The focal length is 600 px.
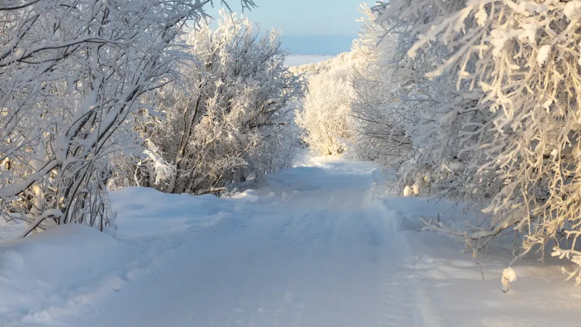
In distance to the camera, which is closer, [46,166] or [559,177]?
[559,177]

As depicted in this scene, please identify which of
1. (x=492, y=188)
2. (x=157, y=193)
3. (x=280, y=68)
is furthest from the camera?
(x=280, y=68)

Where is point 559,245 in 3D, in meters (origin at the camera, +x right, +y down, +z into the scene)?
(3.73, 1.12, 8.50)

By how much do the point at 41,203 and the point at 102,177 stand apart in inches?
37.6

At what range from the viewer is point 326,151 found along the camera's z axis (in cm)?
4688

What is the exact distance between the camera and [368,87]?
24763 mm

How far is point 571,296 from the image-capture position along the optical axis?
5.52 meters

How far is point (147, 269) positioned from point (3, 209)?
1668 millimetres

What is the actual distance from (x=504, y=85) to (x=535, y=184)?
1.69m

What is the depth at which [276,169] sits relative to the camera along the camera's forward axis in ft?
86.5

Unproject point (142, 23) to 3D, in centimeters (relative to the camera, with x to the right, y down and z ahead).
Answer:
(-181, -171, 715)

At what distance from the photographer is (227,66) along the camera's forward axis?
19.8 metres

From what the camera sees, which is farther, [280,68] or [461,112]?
[280,68]

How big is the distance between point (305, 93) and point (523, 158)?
18.0 m

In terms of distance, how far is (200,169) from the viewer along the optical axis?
62.2 ft

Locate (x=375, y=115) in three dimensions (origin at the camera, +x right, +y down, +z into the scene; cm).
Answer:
(270, -156, 1899)

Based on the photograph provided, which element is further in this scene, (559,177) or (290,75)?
(290,75)

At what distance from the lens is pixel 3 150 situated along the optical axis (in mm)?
5659

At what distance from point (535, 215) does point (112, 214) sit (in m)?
5.79

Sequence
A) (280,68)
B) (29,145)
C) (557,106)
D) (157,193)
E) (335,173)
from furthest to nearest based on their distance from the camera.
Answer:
(335,173) → (280,68) → (157,193) → (29,145) → (557,106)

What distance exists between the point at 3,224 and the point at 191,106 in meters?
10.6

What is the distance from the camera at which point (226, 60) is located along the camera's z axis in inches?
775

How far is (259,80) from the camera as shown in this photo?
67.8 ft
